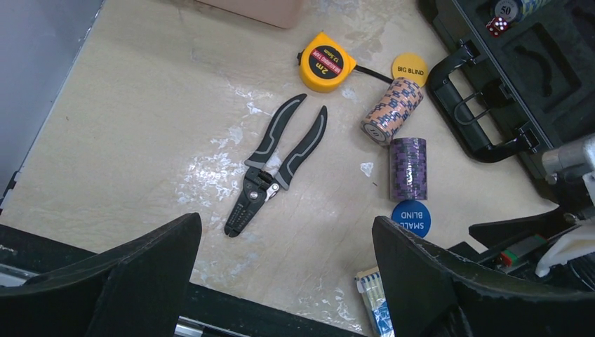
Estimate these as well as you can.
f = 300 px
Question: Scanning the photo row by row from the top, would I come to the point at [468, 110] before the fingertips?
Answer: yes

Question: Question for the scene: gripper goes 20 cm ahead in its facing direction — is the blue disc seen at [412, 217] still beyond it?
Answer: no

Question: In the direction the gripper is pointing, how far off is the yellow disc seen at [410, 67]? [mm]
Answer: 266

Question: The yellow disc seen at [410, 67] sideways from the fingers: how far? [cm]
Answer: 14.3 to the right

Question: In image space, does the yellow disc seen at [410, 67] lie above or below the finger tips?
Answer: above

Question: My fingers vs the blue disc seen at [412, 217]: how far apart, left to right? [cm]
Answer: 13.8 to the right

